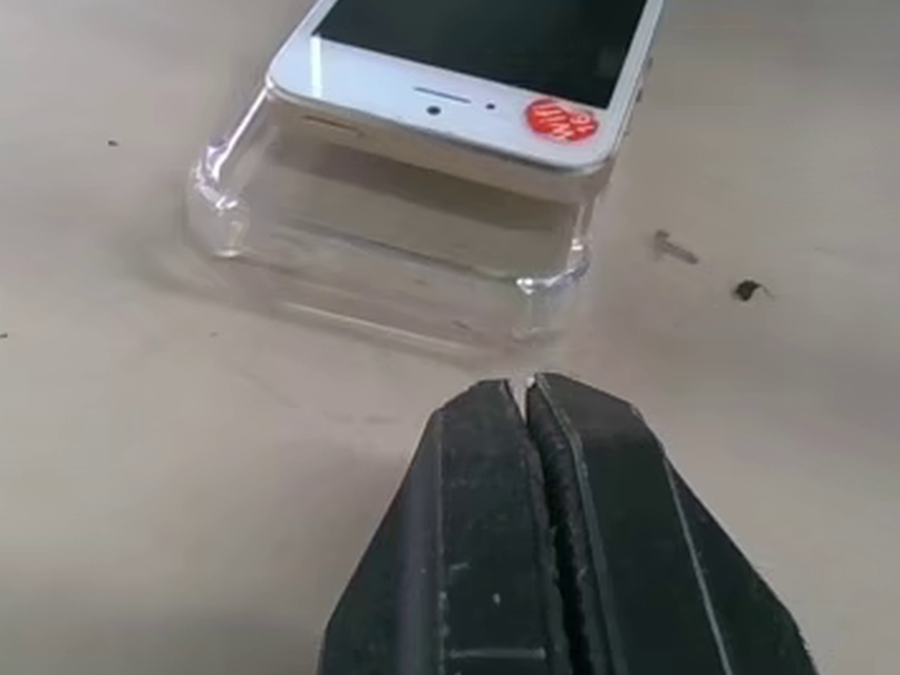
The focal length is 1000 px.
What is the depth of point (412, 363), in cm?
13.1
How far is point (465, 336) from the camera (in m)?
0.134
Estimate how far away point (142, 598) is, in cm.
10.3
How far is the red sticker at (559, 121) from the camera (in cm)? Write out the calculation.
Physical size ≈ 1.0 cm
Opposite edges: (529, 111), (593, 133)
Size in the image = √((593 - 529)² + (133 - 111)²) = 68 px
Distance from the camera = focal length × physical size / size in the image = 1000 × 1.0 / 68 = 14.7 cm
